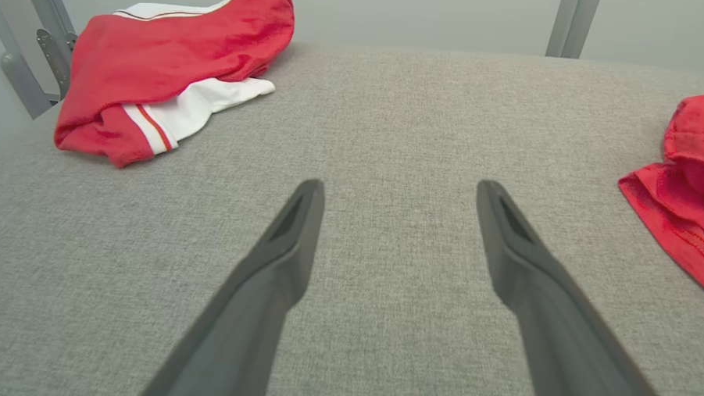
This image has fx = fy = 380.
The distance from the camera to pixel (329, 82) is 32.8 cm.
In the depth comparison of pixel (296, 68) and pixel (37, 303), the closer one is pixel (37, 303).
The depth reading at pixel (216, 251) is 20.3 cm.
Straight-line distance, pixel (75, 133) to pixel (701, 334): 36.7 cm.
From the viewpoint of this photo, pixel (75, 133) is 25.1 cm away.
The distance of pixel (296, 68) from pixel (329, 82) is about 4.5 cm.
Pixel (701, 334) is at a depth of 16.3 cm.
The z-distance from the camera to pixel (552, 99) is 30.7 cm.
